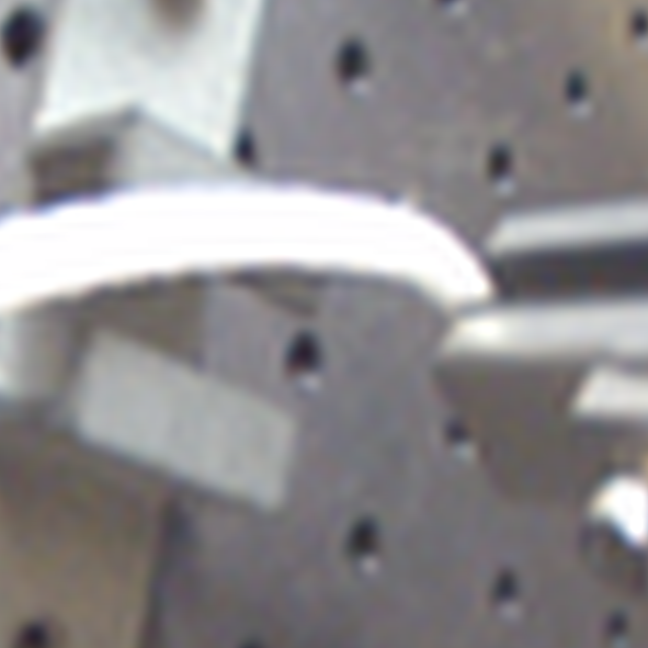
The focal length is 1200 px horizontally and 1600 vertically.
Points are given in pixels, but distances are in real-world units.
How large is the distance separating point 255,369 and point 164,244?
0.173 feet

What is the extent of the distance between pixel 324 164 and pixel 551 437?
5.9 centimetres

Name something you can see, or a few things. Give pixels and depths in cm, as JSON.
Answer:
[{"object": "bracket", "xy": [164, 39], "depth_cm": 15.5}]

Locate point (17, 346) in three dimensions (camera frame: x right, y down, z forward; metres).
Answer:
(-0.035, 0.002, 0.133)

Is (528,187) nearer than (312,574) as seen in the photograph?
No

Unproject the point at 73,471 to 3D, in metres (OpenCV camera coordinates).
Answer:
(-0.030, 0.014, 0.143)

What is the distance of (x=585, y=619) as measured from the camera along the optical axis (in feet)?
0.715

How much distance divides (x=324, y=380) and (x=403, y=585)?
3.0cm

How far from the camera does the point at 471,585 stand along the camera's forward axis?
19.7cm

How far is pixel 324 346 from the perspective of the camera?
17.6cm

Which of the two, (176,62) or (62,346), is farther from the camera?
(176,62)

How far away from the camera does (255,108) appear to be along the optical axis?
0.168 m

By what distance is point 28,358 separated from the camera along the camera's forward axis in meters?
0.130

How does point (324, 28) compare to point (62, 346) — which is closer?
point (62, 346)

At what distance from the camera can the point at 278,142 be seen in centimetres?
17.0

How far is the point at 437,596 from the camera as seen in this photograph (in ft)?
0.630

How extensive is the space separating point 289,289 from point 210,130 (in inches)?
1.11

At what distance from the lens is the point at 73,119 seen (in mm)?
146
